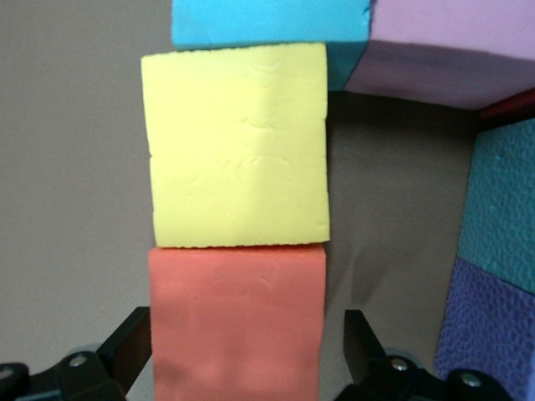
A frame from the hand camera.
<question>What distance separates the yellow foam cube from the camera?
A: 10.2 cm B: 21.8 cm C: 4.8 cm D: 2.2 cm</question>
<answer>A</answer>
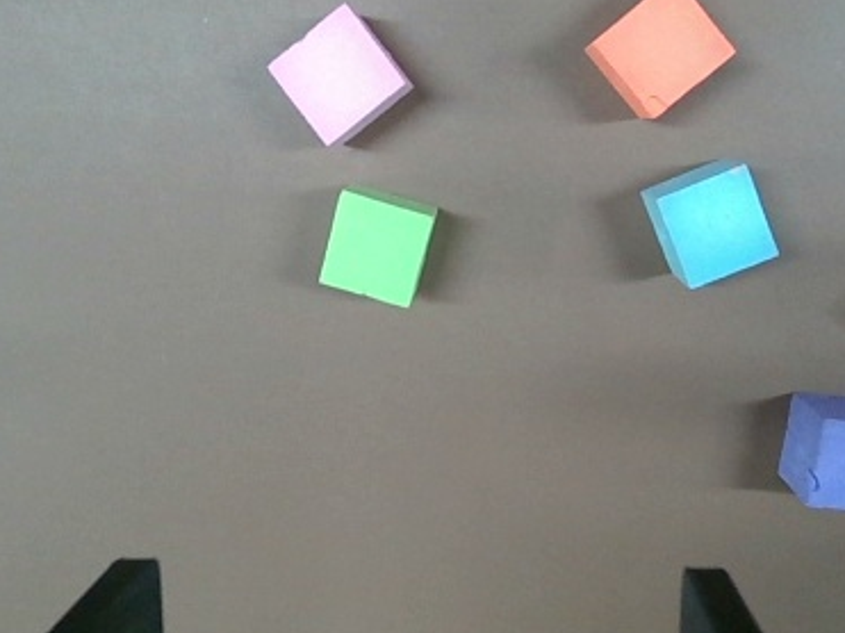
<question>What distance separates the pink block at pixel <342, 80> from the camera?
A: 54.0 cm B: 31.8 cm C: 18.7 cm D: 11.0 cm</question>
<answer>A</answer>
